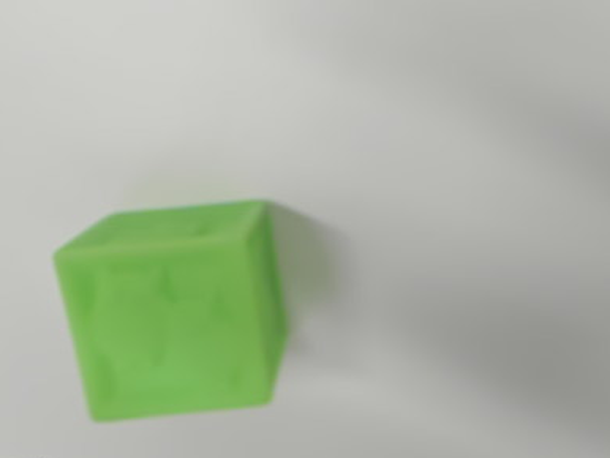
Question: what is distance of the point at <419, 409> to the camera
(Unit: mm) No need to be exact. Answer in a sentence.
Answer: The camera sees the point at <419, 409> at a depth of 285mm.

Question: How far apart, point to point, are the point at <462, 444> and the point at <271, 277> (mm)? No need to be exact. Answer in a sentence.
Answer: A straight line from the point at <462, 444> to the point at <271, 277> would be 96mm long.

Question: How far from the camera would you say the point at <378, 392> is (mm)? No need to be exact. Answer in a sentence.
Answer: In camera coordinates, the point at <378, 392> has a depth of 285mm.

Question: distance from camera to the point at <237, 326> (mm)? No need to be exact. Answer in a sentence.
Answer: From the viewpoint of this photo, the point at <237, 326> is 231mm away.

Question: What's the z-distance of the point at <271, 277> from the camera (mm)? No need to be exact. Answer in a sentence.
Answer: The distance between the camera and the point at <271, 277> comes out to 263mm.

